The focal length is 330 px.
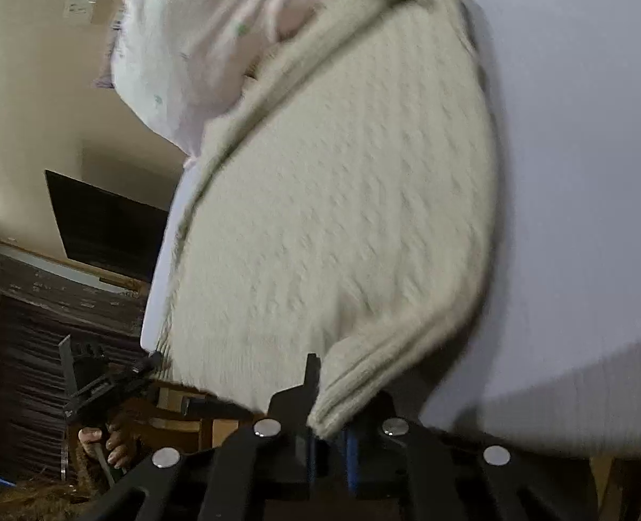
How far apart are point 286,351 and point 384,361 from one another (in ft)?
0.246

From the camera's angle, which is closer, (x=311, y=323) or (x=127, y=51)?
(x=311, y=323)

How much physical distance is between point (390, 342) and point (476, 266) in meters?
0.034

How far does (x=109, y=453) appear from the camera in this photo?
0.307 meters

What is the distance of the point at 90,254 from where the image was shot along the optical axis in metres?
1.379

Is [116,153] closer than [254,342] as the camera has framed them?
No

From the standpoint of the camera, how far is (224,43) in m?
0.399

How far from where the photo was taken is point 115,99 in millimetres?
729

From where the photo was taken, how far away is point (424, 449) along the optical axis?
64 mm

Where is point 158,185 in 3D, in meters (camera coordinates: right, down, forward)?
(-0.595, -0.280, 1.075)

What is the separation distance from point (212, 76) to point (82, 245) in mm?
1310

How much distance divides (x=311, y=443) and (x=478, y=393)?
4.6 cm

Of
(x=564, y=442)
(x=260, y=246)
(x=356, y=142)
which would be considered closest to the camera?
(x=564, y=442)

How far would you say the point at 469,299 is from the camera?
8.7cm

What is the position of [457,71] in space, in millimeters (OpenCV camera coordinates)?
(59, -85, 118)

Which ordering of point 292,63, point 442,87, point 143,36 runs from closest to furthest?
point 442,87, point 292,63, point 143,36

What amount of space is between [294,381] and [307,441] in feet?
0.225

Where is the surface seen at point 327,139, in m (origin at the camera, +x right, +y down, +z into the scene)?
(0.004, -0.074, 0.191)

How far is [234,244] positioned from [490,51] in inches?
8.93

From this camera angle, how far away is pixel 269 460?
0.223 feet

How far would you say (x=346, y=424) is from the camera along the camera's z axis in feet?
0.262

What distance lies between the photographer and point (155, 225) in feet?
3.668

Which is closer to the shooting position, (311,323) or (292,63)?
(311,323)
